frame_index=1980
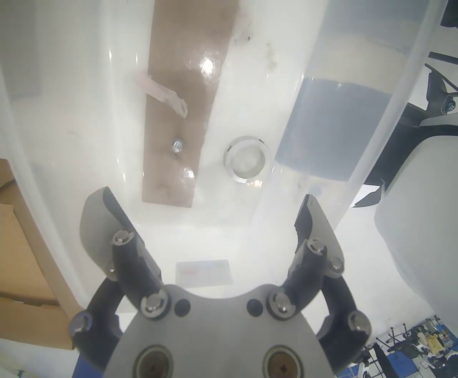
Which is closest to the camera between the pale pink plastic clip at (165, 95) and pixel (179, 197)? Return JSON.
{"answer": "pale pink plastic clip at (165, 95)"}
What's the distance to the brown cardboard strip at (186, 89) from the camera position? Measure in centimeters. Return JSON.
{"answer_cm": 15.4}
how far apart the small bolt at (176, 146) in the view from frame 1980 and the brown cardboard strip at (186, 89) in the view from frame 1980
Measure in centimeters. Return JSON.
{"answer_cm": 5.4}
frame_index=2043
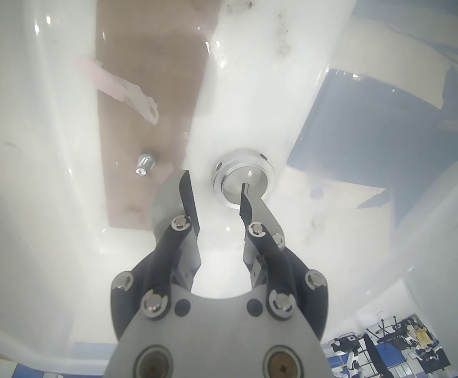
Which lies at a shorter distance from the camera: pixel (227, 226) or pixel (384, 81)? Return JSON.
{"answer": "pixel (384, 81)"}
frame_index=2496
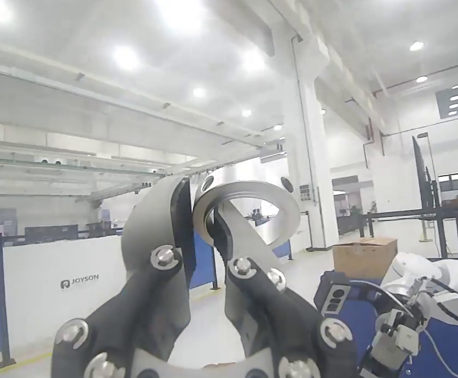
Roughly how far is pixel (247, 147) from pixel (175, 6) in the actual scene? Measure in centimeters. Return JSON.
{"answer_cm": 392.0}
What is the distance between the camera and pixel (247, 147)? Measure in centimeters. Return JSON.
{"answer_cm": 716.4}
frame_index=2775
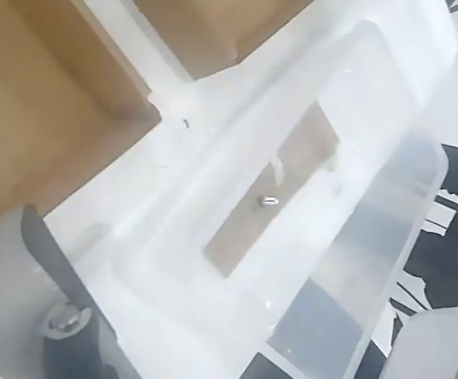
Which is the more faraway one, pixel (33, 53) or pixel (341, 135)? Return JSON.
{"answer": "pixel (341, 135)"}
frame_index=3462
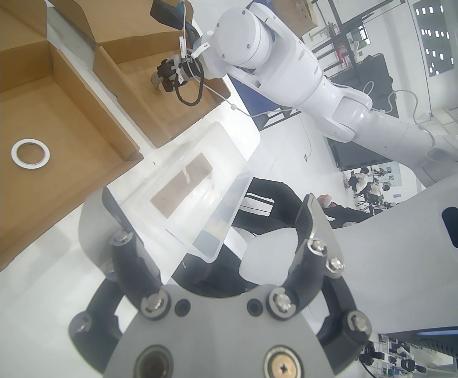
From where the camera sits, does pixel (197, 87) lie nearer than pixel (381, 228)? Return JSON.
{"answer": false}
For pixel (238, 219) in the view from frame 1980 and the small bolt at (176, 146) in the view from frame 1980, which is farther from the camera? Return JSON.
{"answer": "pixel (238, 219) in the view from frame 1980"}
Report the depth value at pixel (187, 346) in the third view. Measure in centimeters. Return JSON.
{"answer_cm": 236.3}
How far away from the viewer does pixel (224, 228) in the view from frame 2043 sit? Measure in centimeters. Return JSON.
{"answer_cm": 18.1}
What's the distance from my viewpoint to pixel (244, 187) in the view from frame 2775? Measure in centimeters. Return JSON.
{"answer_cm": 39.3}
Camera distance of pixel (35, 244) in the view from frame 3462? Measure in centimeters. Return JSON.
{"answer_cm": 24.7}
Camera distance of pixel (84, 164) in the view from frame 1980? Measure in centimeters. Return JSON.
{"answer_cm": 17.8}
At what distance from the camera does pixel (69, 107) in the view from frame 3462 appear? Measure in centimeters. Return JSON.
{"answer_cm": 30.3}
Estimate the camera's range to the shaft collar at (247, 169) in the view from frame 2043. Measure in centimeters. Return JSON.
{"answer_cm": 13.8}
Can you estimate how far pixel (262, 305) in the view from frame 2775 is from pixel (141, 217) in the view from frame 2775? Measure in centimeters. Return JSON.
{"answer_cm": 15.2}
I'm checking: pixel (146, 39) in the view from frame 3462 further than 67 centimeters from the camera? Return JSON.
{"answer": false}
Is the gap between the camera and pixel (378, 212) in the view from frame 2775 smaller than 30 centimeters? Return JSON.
{"answer": false}
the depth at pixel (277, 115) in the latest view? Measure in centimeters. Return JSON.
{"answer_cm": 236.3}
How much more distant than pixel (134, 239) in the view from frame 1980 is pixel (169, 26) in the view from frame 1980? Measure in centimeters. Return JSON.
{"answer_cm": 4.7}
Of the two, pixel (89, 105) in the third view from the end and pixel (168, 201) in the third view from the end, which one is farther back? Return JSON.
{"answer": "pixel (89, 105) in the third view from the end"}
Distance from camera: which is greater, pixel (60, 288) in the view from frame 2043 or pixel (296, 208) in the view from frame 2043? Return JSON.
{"answer": "pixel (60, 288) in the view from frame 2043"}
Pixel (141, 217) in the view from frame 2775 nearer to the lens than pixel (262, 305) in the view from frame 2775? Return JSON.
{"answer": true}
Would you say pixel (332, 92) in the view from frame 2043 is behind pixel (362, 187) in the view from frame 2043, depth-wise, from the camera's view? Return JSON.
{"answer": false}
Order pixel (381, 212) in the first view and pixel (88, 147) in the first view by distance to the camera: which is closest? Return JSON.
{"answer": "pixel (88, 147) in the first view"}
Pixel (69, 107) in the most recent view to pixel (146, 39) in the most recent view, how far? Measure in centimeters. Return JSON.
{"answer_cm": 24.3}
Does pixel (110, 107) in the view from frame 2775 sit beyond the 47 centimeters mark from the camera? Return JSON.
{"answer": false}
